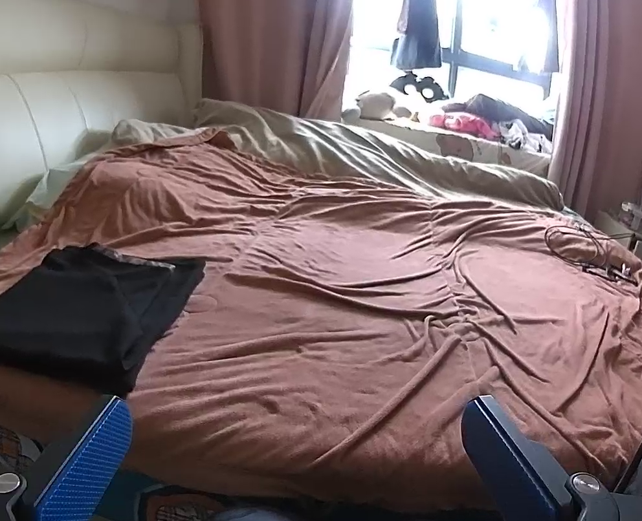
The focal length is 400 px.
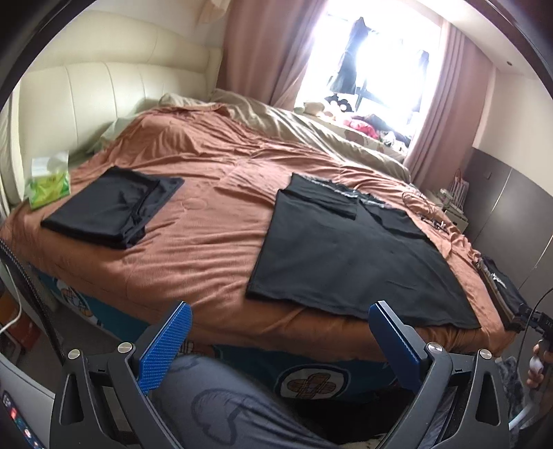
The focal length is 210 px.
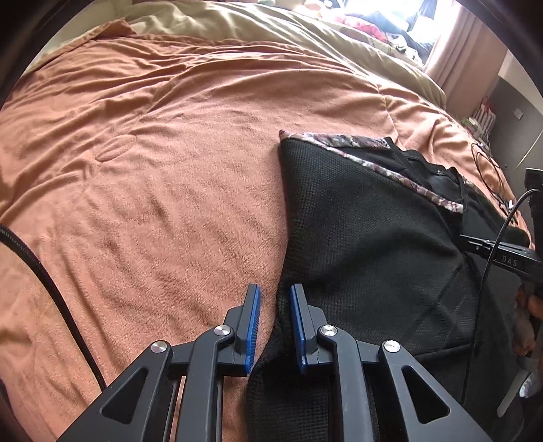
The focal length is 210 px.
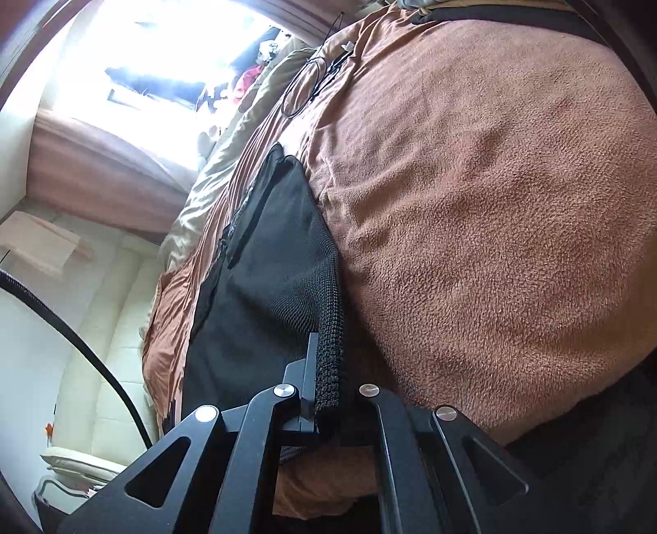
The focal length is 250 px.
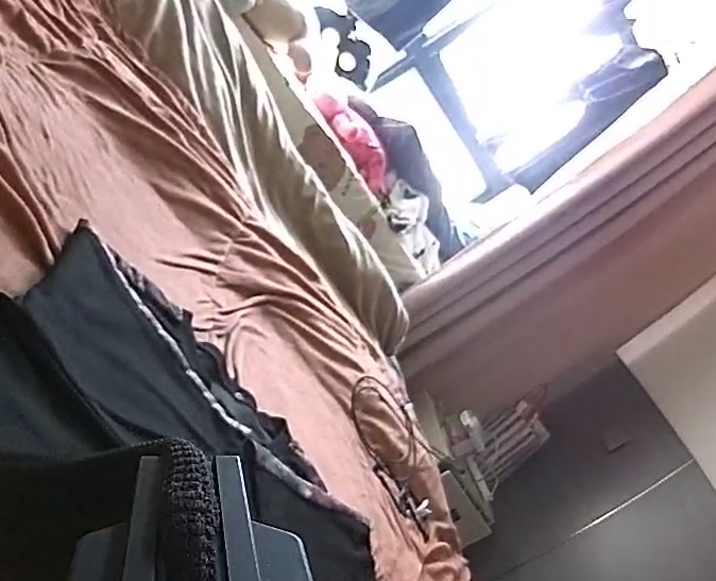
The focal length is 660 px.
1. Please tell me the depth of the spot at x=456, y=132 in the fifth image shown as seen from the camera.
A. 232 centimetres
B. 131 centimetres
A
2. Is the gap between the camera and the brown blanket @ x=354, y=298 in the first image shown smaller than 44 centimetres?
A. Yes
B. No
B
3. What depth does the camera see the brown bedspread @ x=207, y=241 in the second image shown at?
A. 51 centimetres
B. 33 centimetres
B
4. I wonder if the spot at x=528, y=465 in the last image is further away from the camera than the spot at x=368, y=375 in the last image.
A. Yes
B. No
A
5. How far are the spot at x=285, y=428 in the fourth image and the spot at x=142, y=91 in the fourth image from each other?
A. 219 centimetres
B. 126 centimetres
A
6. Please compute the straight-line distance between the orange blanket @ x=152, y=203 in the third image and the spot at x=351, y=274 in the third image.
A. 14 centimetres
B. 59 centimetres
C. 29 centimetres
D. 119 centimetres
A
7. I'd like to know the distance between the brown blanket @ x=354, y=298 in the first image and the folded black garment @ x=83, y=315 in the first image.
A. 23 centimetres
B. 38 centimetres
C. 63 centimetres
B
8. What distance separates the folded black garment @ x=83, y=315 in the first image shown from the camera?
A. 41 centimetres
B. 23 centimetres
A
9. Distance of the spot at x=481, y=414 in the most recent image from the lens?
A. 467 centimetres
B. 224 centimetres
B
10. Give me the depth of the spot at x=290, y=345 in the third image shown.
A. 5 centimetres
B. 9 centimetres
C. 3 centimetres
B
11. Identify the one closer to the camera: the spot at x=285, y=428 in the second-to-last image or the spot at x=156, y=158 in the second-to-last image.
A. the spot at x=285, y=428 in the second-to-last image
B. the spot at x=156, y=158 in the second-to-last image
A
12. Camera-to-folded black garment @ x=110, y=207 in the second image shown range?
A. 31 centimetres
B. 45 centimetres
A
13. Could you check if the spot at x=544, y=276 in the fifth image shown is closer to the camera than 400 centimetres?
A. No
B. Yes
B
